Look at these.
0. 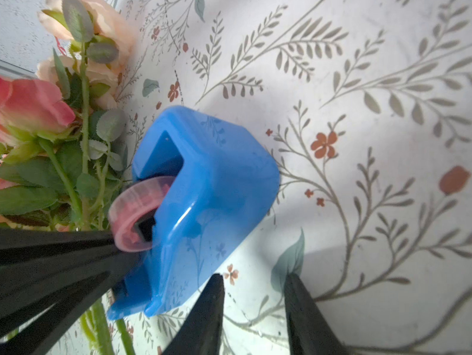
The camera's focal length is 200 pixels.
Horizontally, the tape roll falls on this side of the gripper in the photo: left
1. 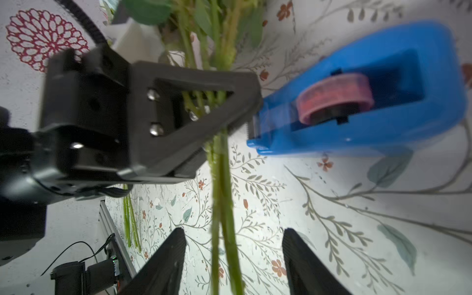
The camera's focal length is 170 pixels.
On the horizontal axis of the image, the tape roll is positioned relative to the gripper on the right.
